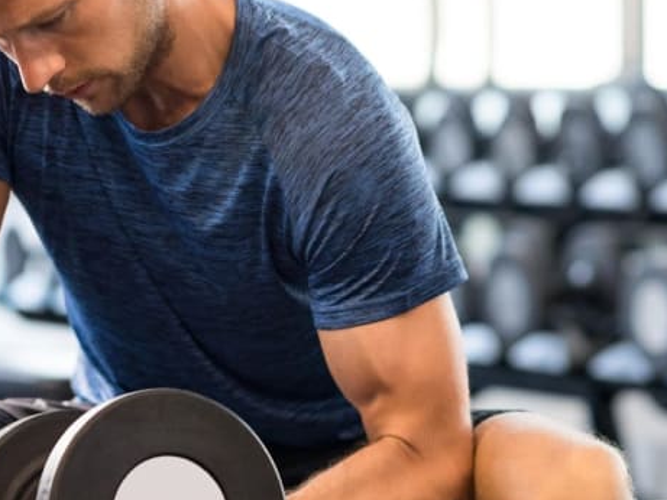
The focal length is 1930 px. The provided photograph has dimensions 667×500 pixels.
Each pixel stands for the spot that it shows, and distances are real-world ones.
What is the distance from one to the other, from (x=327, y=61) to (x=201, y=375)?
34 cm

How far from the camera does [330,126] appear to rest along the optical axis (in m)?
1.67

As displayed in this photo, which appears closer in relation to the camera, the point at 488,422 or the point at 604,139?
the point at 488,422

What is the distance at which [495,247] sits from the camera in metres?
5.04

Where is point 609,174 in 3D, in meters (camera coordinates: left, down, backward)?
(-0.70, -0.19, -5.01)

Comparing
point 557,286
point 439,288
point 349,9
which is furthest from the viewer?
point 349,9

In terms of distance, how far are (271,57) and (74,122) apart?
0.68 ft

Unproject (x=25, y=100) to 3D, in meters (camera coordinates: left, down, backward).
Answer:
(0.29, -0.14, -1.80)

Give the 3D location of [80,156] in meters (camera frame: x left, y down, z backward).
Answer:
(0.24, -0.09, -1.80)

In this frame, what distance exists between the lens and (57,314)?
5.26 m

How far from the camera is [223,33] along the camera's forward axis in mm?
1774

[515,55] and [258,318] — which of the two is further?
[515,55]

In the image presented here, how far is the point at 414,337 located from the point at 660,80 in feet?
13.9

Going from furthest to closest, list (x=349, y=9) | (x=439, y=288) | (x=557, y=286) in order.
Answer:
(x=349, y=9), (x=557, y=286), (x=439, y=288)

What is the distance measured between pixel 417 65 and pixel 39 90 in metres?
4.30

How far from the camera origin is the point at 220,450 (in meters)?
1.34

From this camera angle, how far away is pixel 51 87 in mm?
1667

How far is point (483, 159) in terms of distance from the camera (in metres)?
5.26

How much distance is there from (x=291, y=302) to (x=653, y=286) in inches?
117

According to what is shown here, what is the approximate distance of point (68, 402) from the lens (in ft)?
6.55

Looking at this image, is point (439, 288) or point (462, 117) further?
point (462, 117)

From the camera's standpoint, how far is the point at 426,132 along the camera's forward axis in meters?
5.35

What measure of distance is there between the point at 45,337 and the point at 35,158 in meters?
4.00
